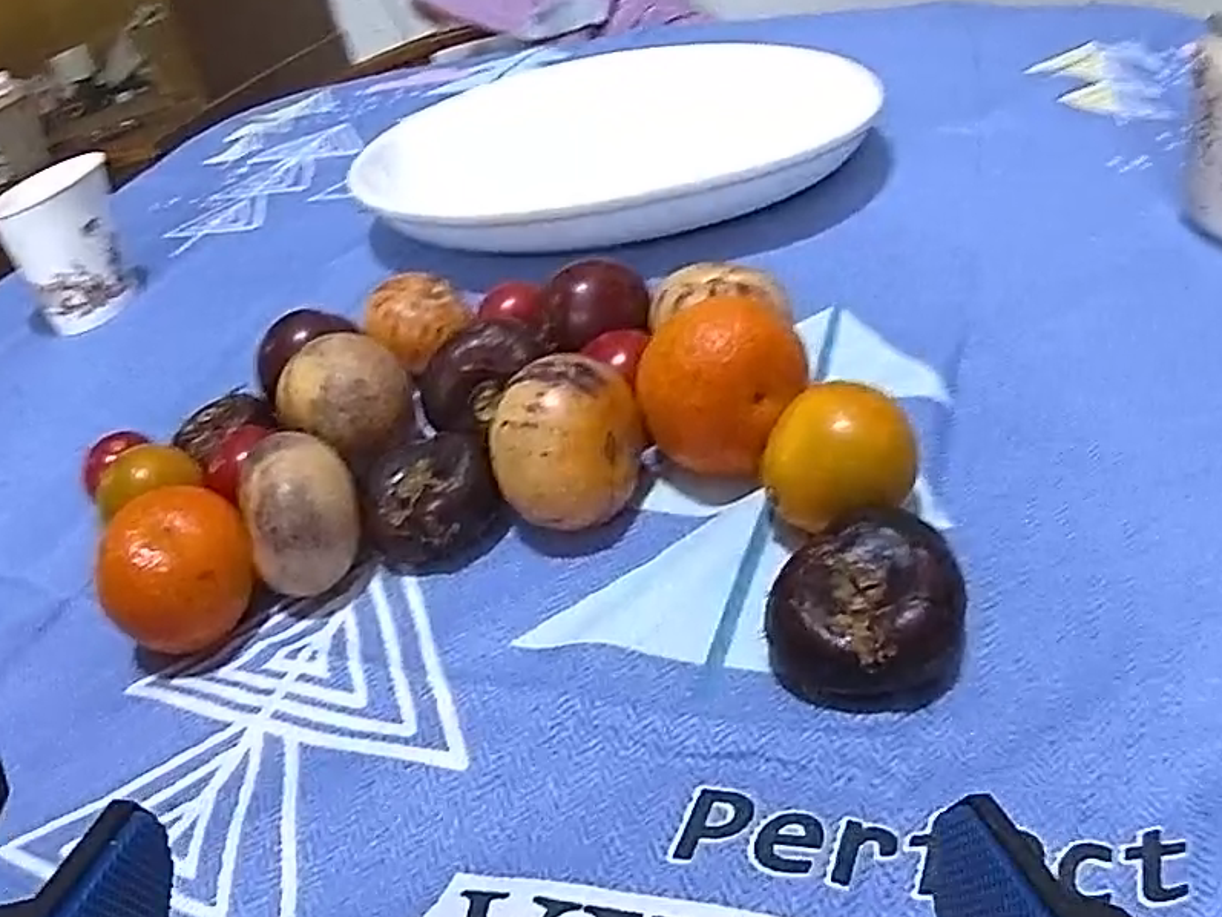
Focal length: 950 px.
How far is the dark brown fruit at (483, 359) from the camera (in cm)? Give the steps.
Real span: about 3.8 cm
Endpoints: (433, 425), (513, 321)
Apparent span = sqrt((513 - 433)^2 + (425 - 321)^2) = 131 px
Depth = focal length * real span / apparent span = 950 * 3.8 / 131 = 27.6 cm
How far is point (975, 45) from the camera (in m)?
0.515
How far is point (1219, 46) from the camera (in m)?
0.256
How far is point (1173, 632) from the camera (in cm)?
18.2
